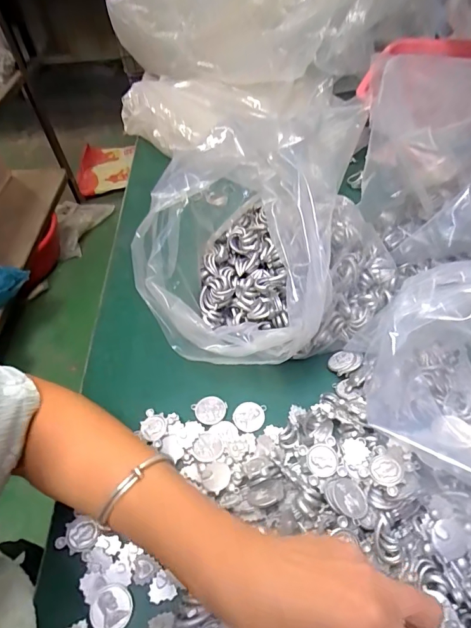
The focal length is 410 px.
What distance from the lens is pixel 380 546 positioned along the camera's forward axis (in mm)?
306

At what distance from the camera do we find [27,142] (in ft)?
7.251

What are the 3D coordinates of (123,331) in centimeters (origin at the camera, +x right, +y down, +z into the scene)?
(-12.9, 2.0, 47.2)

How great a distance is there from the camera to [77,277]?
152.1cm

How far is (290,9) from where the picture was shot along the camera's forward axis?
2.370 ft

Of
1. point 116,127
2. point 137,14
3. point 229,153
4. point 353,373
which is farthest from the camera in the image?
point 116,127

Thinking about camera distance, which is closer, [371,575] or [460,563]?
[371,575]

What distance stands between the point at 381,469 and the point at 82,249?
1543 millimetres

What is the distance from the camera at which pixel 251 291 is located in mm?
431

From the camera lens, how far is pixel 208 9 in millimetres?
720

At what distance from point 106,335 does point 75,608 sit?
0.253m

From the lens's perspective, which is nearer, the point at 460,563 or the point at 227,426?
the point at 460,563

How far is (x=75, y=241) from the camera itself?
1611 mm

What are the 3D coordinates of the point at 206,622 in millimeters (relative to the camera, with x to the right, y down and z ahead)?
(-20, 211, 288)

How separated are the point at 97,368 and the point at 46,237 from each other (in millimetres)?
1255

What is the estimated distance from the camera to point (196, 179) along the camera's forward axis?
37.3cm

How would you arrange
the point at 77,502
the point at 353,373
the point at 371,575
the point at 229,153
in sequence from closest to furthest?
the point at 371,575, the point at 77,502, the point at 229,153, the point at 353,373

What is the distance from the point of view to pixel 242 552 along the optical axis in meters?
0.233

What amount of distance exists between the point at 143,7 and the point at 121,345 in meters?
0.721

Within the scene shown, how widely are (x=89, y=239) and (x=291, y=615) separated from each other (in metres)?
1.640

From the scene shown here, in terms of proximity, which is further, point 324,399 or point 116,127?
point 116,127

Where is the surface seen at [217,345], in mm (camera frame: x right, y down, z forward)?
(-16, 29, 375)

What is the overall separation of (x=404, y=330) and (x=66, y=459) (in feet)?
0.786
